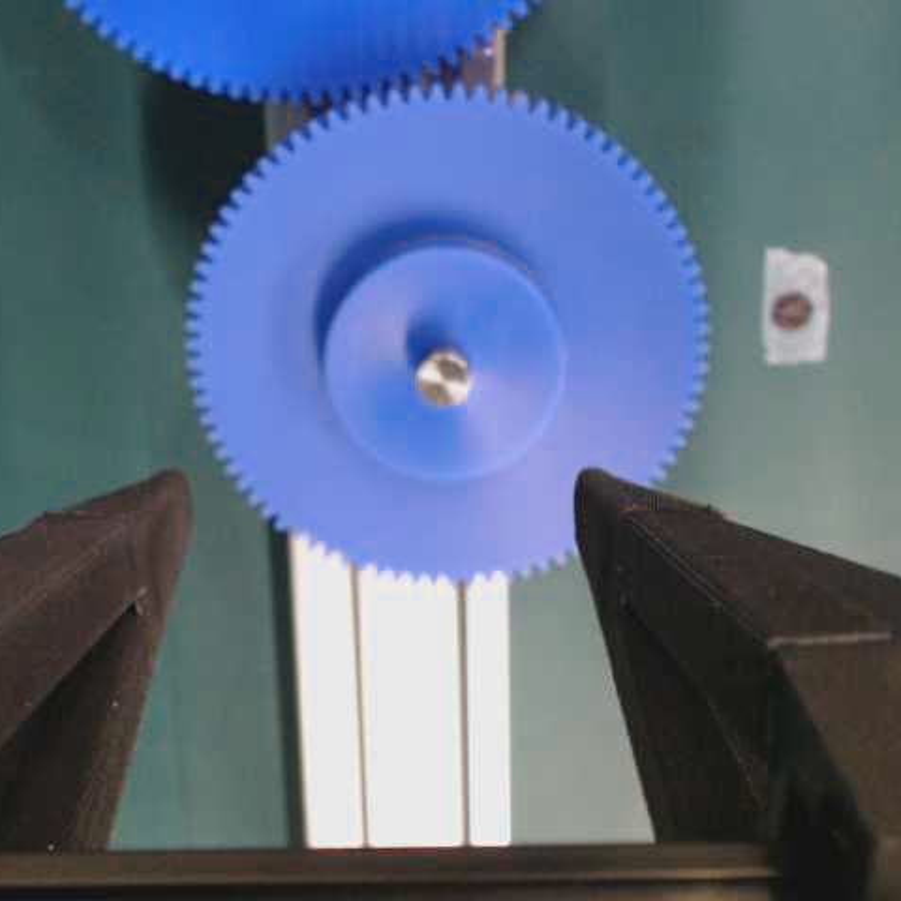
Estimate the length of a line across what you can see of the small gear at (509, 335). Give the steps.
Physical span ~ 12.3 cm
Edges: (191, 313), (705, 350)
Apparent span = sqrt((705 - 191)**2 + (350 - 313)**2) = 515 px
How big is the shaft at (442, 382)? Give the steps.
Physical span ~ 1.3 cm
Edges: (442, 350), (442, 406)
Apparent span = 406 - 350 = 56 px
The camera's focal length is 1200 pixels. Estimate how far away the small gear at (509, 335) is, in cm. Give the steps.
Distance from the camera = focal length * physical span / apparent span = 1200 * 12.3 / 515 = 28.7 cm
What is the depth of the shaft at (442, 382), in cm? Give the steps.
Distance from the camera = focal length * physical span / apparent span = 1200 * 1.3 / 56 = 27.9 cm
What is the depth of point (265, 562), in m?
0.364
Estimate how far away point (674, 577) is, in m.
0.118
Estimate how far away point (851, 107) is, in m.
0.323
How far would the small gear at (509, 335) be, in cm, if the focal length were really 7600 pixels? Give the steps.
Distance from the camera = focal length * physical span / apparent span = 7600 * 12.3 / 515 = 181.5 cm
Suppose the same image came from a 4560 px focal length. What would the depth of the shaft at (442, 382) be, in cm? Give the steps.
Distance from the camera = focal length * physical span / apparent span = 4560 * 1.3 / 56 = 105.9 cm
